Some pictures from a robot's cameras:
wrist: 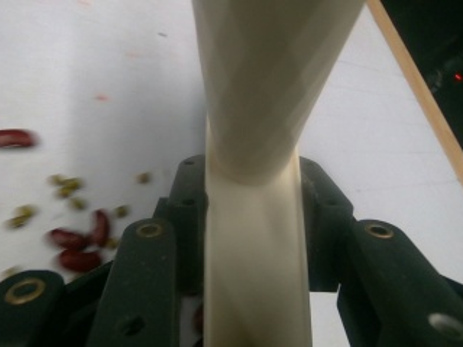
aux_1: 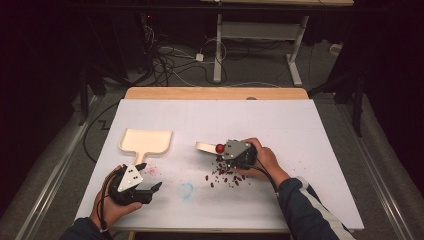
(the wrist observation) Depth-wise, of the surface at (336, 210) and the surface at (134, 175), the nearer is the surface at (336, 210).
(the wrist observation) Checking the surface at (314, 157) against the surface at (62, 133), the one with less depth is the surface at (62, 133).
